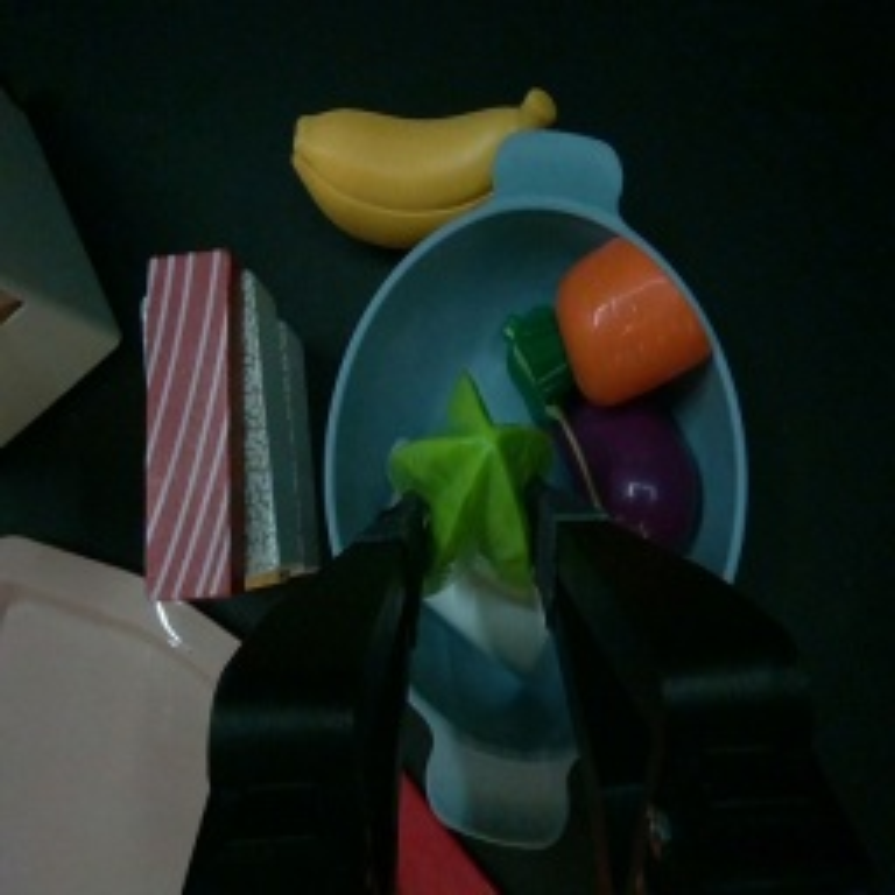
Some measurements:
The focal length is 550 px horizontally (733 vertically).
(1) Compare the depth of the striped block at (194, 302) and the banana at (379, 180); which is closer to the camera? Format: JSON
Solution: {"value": "striped block"}
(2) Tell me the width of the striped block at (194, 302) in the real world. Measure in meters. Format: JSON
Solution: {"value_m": 0.03}
